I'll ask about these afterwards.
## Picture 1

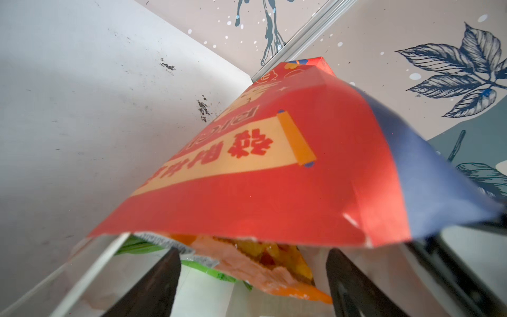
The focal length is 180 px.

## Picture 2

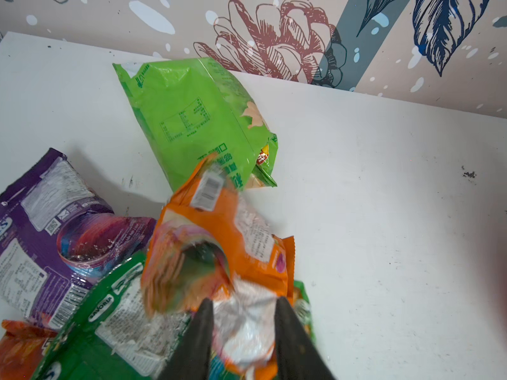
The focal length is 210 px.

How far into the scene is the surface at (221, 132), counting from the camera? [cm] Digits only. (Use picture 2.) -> 22.6
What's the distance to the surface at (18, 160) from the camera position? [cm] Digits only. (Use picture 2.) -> 24.6
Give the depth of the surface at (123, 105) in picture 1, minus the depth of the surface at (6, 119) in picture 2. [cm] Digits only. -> -3.7
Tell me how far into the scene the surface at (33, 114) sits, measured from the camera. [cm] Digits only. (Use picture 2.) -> 26.9
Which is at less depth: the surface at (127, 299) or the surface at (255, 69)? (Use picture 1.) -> surface at (127, 299)
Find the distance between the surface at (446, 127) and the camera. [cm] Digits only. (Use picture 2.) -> 42.2
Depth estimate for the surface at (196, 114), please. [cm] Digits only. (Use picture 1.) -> 31.9
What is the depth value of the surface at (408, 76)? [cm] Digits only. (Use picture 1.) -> 42.1
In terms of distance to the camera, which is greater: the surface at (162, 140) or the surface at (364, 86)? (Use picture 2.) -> surface at (364, 86)
